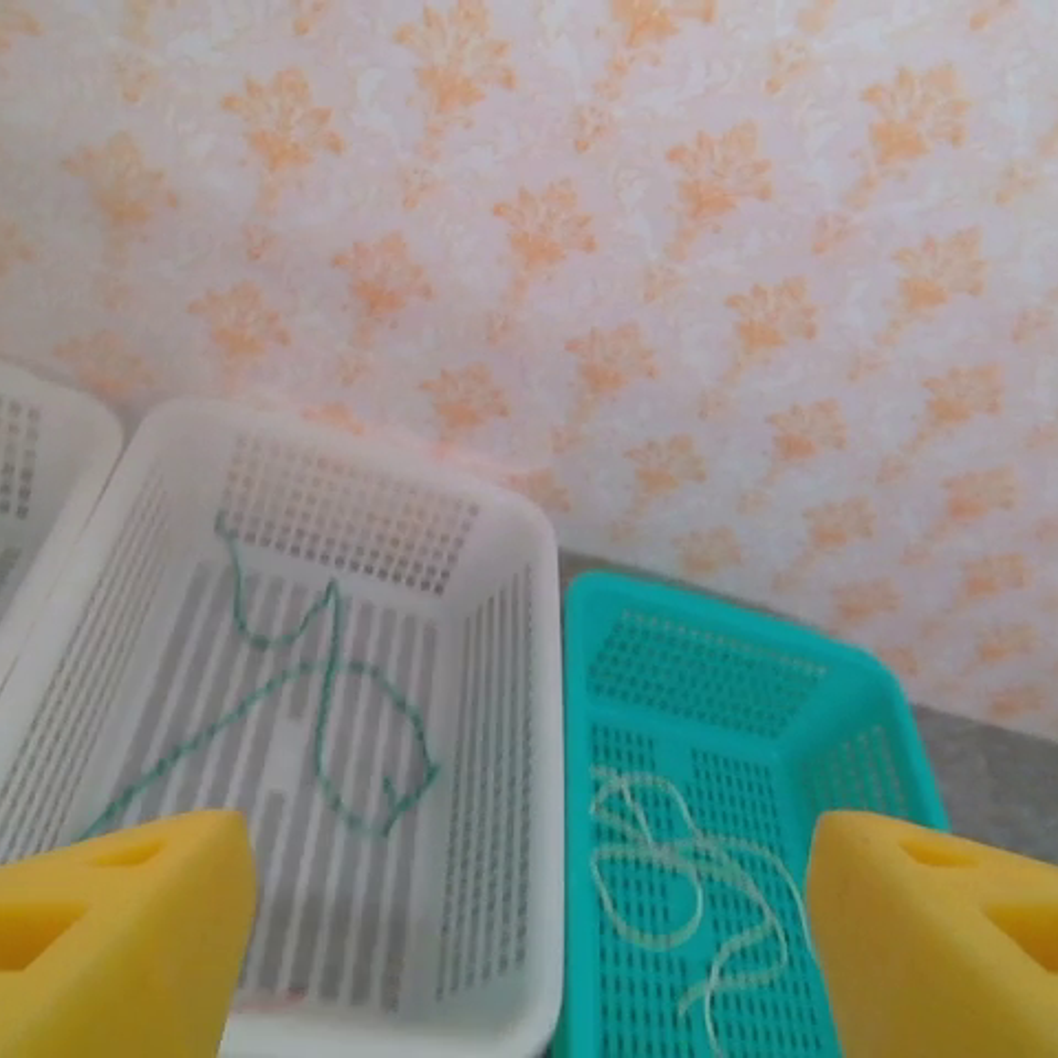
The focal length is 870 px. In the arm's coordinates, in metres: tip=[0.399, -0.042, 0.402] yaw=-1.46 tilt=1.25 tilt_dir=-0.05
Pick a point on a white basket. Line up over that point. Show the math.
White basket: pixel (534, 662)
Spot straight below the gripper: below the picture
Error right in the picture ≈ 0.134 m
Error up in the picture ≈ 0.254 m
Picture right, in the arm's axes = (cos(yaw), sin(yaw)) = (cos(-1.46), sin(-1.46)) = (0.111, -0.994)
Picture up, in the arm's axes = (-sin(yaw), cos(yaw)) = (0.994, 0.111)
Move = error right × picture right + error up × picture up = 0.134 × (0.111, -0.994) + 0.254 × (0.994, 0.111) = (0.267, -0.105) m
Target = tip + move = (0.399, -0.042) + (0.267, -0.105) = (0.666, -0.147) m
Distance to move = √(0.267² + (-0.105)²) = 0.287 m
Lined up before moving (within 0.02 m)? 0.287 ≥ 0.02, so no
